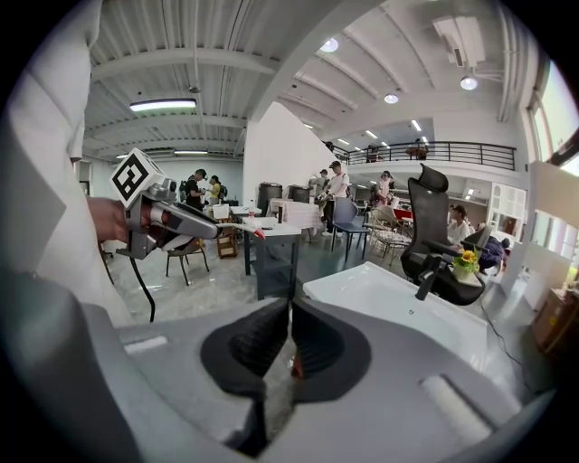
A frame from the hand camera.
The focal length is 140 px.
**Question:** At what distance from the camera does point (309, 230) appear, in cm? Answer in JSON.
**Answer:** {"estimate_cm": 227.9}

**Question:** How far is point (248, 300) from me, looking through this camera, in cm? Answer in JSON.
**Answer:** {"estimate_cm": 134.8}

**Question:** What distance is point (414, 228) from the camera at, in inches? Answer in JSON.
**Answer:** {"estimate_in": 28.9}

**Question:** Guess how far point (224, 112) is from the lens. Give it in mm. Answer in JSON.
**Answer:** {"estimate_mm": 2305}

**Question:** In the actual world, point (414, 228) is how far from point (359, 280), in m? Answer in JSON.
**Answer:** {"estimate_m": 0.638}

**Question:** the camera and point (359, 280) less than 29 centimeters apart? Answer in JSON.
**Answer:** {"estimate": false}

